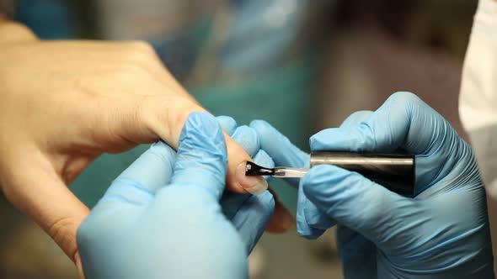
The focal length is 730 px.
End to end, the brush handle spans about 0.038 m.
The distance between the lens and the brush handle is 0.261 m.
